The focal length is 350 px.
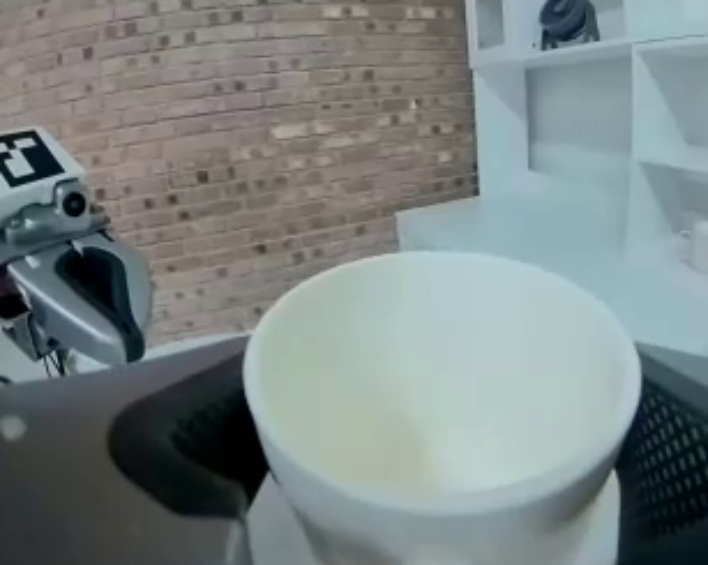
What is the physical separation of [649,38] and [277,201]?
1.25 metres

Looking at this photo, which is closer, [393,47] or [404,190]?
[393,47]

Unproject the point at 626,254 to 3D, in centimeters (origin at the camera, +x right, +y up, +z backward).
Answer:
(63.4, 3.2, -66.9)

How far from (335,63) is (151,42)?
65.5 cm

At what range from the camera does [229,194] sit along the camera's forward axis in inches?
49.50

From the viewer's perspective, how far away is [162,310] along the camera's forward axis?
140.5cm

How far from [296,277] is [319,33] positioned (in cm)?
93.6

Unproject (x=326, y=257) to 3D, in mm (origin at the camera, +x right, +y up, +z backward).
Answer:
(-112, 99, -1437)

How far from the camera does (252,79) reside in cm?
108.9

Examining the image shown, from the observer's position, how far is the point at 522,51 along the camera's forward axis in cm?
80.1

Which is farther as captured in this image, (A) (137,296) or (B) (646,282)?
(B) (646,282)

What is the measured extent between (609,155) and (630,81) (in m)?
0.27

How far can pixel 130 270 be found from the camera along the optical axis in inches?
10.06

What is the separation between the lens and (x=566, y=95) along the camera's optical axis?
97.8 centimetres

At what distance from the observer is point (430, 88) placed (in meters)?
1.21

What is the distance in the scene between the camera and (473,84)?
43.49 inches

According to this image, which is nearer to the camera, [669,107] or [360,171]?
[669,107]

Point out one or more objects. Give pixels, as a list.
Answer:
- cup (443, 407)
